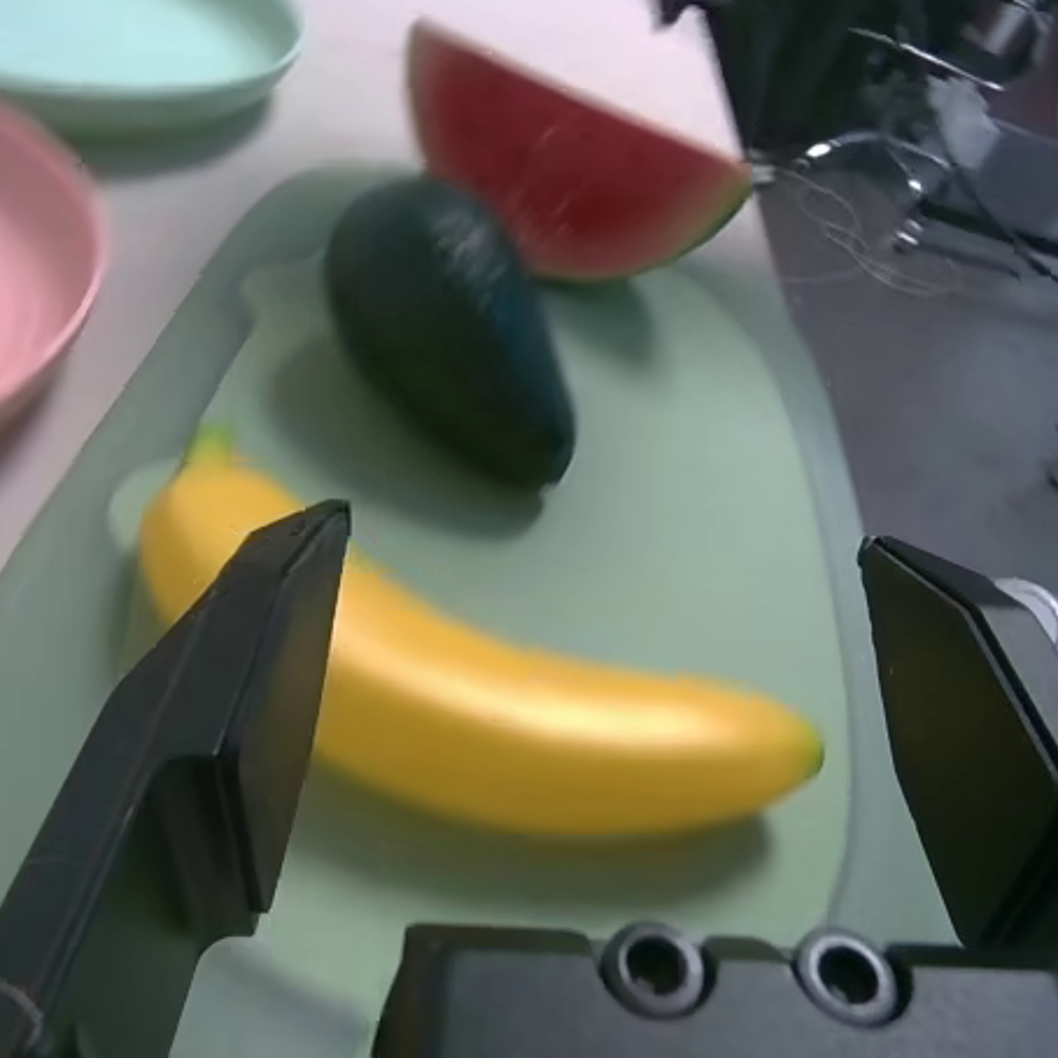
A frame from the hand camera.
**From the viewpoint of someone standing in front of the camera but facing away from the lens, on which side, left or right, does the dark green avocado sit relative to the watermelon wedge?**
Left.

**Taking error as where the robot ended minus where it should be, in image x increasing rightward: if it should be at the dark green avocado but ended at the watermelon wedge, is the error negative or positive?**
Positive.

